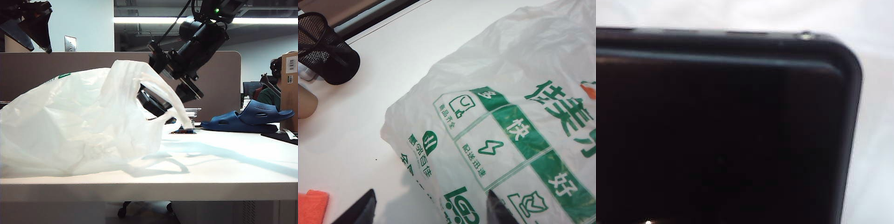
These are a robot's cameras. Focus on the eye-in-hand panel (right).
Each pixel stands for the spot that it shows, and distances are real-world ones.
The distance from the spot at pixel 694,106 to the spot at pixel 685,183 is 1.8 centimetres.
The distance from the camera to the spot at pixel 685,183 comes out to 7.9 centimetres.
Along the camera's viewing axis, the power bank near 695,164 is 7.7 centimetres out.
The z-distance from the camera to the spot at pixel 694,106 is 7.4 centimetres.
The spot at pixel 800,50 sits 7.0 centimetres from the camera.
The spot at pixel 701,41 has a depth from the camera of 7.2 centimetres.
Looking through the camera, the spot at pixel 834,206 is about 7.9 centimetres away.
